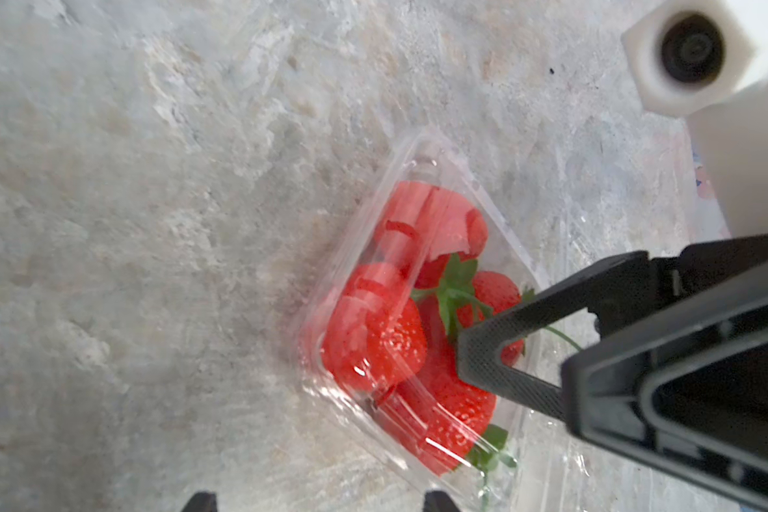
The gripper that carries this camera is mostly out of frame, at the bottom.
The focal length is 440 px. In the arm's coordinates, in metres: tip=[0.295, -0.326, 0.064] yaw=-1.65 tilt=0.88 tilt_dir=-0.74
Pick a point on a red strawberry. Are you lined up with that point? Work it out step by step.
Red strawberry: at (372, 341)
Spot straight below the gripper: (226, 460)
Offset right in the picture ≈ 0.035 m
Offset up in the picture ≈ 0.034 m
Picture right, in the arm's axes = (cos(yaw), sin(yaw)) = (cos(-1.65), sin(-1.65)) = (-0.079, -0.997)
Picture up, in the arm's axes = (-sin(yaw), cos(yaw)) = (0.997, -0.079)
Move = offset right × picture right + offset up × picture up = 0.035 × (-0.079, -0.997) + 0.034 × (0.997, -0.079) = (0.031, -0.038) m
New position = tip + move = (0.295, -0.326) + (0.031, -0.038) = (0.326, -0.364) m
Length of the move = √(0.031² + (-0.038)²) = 0.049 m
Lined up (within 0.02 m)? 0.049 ≥ 0.02, so no
